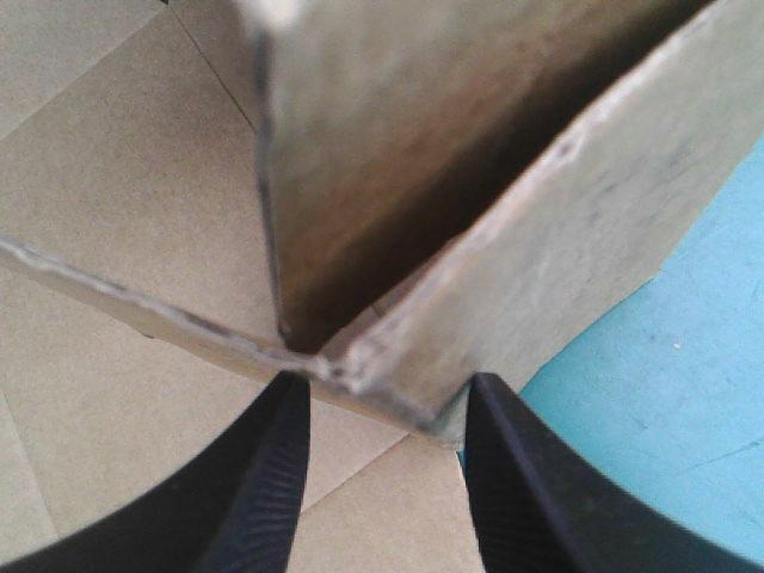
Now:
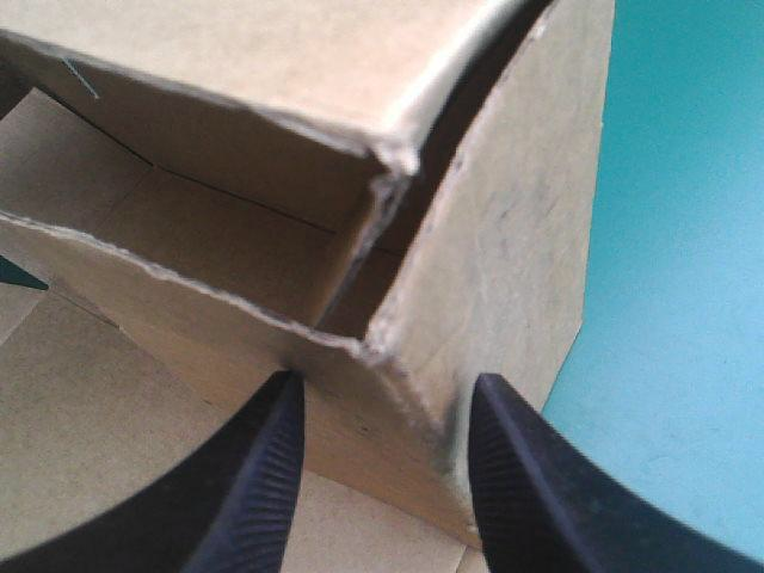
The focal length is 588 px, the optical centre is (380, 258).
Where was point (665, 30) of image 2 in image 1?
out of view
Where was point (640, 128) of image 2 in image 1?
out of view
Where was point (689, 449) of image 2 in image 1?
out of view
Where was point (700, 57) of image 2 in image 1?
out of view
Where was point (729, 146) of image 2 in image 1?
out of view
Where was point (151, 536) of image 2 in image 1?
on the gripper
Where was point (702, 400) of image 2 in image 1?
out of view
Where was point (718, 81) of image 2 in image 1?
out of view
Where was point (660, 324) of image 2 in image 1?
out of view
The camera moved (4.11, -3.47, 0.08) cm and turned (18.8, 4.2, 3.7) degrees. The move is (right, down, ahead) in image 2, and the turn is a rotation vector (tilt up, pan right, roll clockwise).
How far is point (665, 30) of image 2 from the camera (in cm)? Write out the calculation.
In image 1: out of view, so can't triangulate
Estimated depth ~ 35.1 cm
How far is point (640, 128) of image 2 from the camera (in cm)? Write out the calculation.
In image 1: out of view, so can't triangulate
Estimated depth ~ 31.8 cm
